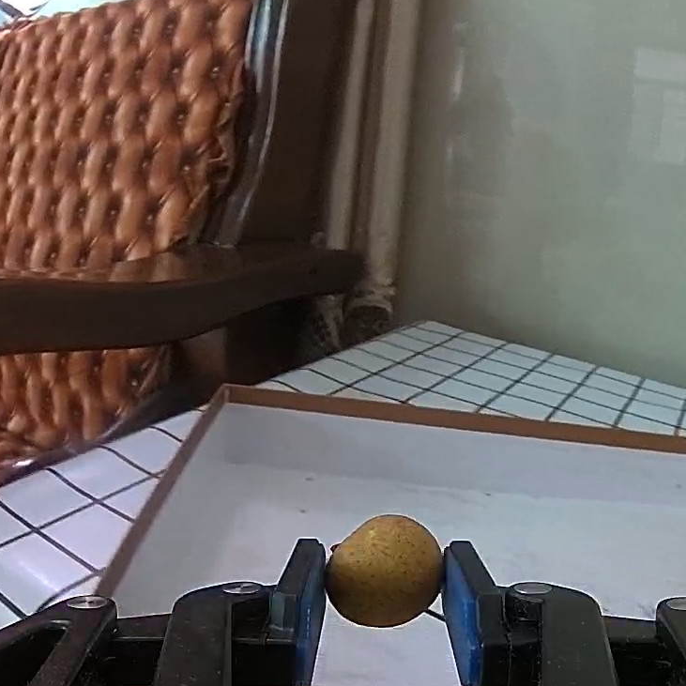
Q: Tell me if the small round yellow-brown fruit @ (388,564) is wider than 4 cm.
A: No
